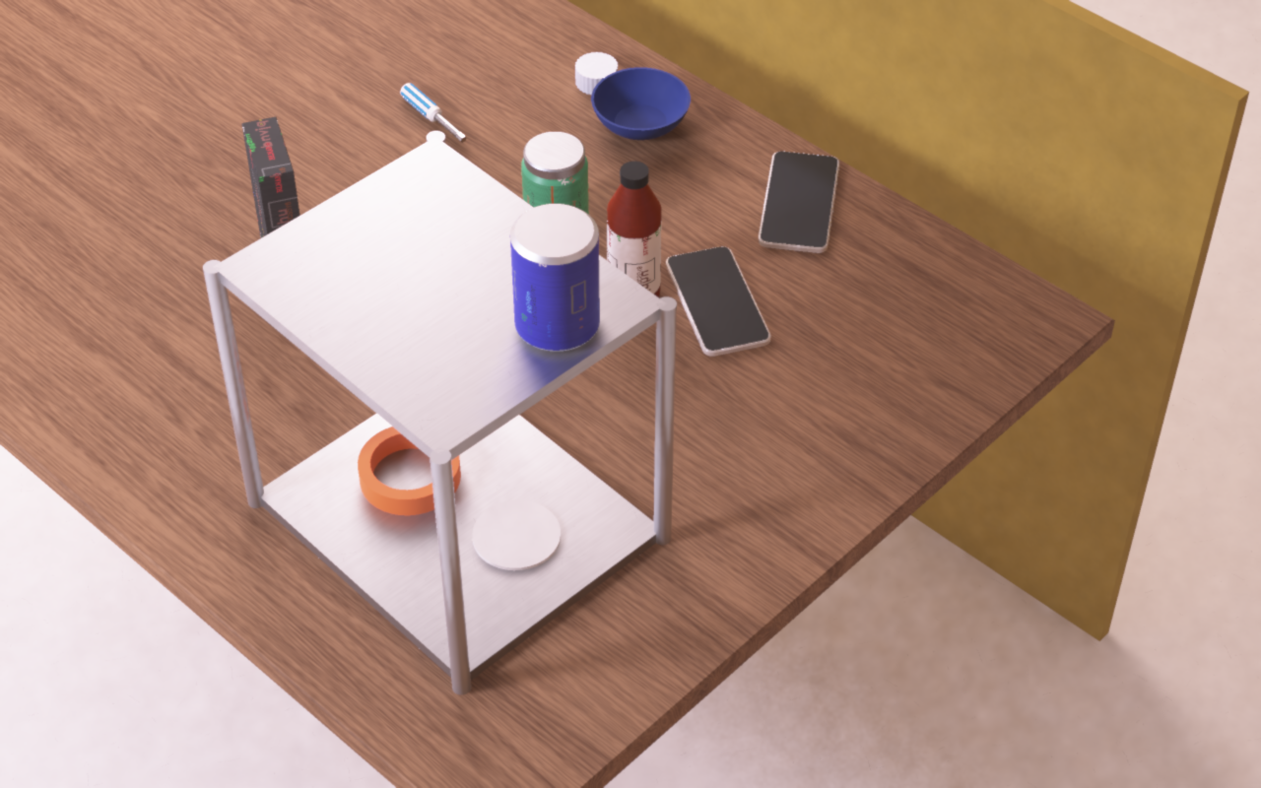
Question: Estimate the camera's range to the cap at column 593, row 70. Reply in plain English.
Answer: The cap at column 593, row 70 is at a depth of 8.6 ft.

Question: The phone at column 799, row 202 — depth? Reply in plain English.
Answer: From the lens, the phone at column 799, row 202 is about 8.2 ft away.

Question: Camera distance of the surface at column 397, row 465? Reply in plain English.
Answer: The camera is separated from the surface at column 397, row 465 by 7.2 ft.

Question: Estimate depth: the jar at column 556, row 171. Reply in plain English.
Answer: The distance from the camera to the jar at column 556, row 171 comes out to 7.8 ft.

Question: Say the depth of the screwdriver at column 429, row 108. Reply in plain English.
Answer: The screwdriver at column 429, row 108 lies at roughly 8.5 ft from the camera.

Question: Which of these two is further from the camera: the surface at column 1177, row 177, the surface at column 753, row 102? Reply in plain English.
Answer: Of the surface at column 1177, row 177 and the surface at column 753, row 102, the camera is farther from the surface at column 753, row 102.

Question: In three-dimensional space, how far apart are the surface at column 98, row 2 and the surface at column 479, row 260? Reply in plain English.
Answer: Between the surface at column 98, row 2 and the surface at column 479, row 260, the distance is 3.4 ft.

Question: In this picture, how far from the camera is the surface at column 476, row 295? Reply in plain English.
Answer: The range from the camera to the surface at column 476, row 295 is 6.3 ft.

